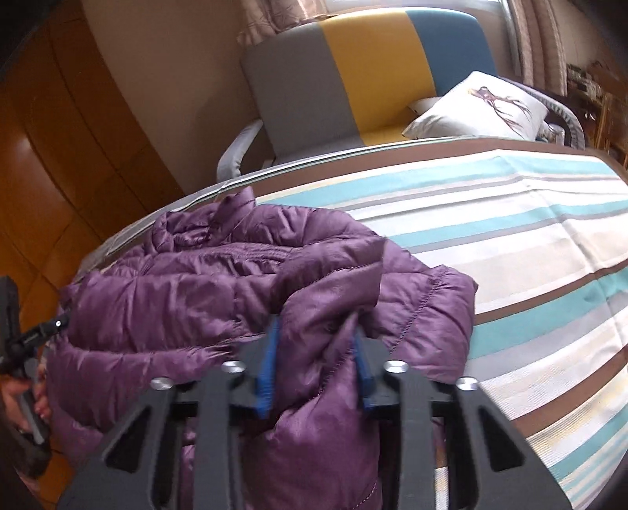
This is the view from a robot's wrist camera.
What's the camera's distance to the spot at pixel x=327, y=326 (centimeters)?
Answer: around 11.0 cm
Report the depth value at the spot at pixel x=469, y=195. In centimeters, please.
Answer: around 20.2 cm
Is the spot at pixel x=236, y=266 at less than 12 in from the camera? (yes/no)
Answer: yes
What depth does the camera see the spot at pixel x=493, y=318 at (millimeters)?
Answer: around 130 mm
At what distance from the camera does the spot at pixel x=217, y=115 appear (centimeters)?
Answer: around 108.6 cm
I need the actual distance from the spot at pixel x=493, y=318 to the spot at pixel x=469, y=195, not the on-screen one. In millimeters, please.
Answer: around 134 mm
